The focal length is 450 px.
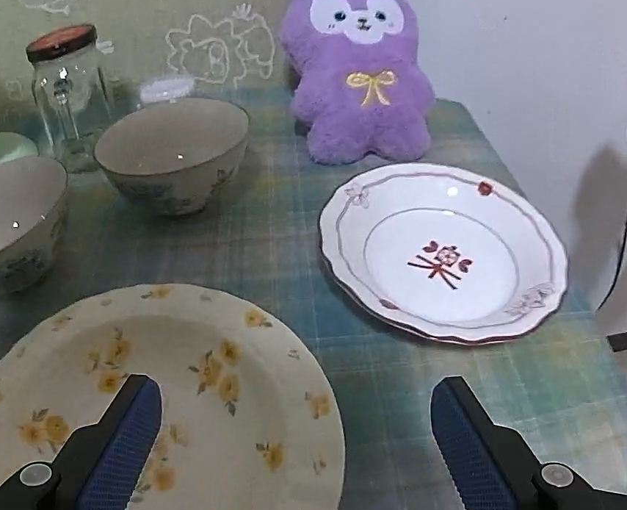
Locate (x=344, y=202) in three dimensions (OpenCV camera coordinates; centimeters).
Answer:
(2.3, -3.8, 32.4)

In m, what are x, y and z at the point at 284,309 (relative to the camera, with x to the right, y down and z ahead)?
(-0.019, 0.036, 0.292)

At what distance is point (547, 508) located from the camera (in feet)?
0.21

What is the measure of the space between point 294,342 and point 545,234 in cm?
20.3

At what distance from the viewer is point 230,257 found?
0.33 m

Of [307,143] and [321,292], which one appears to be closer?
[321,292]

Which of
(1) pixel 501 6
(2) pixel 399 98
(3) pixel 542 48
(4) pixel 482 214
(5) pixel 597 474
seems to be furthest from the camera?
(3) pixel 542 48

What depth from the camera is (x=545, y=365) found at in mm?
257

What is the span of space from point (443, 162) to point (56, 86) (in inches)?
14.59

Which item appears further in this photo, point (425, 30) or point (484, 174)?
point (425, 30)

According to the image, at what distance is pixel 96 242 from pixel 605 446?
396 millimetres

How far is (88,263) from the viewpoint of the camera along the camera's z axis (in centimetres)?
32.2

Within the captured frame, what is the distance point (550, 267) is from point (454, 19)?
340mm

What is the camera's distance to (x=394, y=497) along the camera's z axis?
0.20 meters

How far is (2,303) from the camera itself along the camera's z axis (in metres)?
0.29

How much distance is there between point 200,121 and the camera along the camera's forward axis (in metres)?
0.37

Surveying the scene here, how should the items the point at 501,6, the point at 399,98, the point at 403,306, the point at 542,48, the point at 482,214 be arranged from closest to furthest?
the point at 403,306 → the point at 482,214 → the point at 399,98 → the point at 501,6 → the point at 542,48

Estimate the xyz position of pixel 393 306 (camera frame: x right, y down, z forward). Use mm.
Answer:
(47, 30, 258)

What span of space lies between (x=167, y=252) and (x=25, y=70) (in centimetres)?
36.4

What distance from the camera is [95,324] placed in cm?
24.4

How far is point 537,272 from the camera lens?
28.8 cm

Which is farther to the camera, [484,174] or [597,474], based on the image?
[484,174]

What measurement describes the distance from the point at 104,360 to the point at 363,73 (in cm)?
31.1
